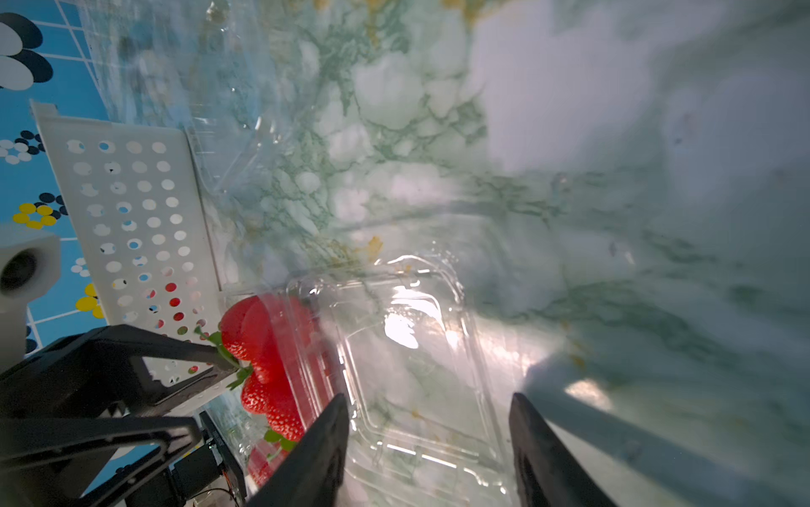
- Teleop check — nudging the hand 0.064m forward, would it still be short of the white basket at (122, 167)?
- Yes
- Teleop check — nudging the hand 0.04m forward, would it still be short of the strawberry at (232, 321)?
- Yes
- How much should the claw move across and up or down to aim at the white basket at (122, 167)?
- 0.223m left, 0.044m up
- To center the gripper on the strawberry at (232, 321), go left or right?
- Left
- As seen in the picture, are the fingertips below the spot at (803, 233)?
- Yes
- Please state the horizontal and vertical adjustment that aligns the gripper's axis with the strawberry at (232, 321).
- 0.111m left, 0.022m down
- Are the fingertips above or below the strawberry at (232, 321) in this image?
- Below
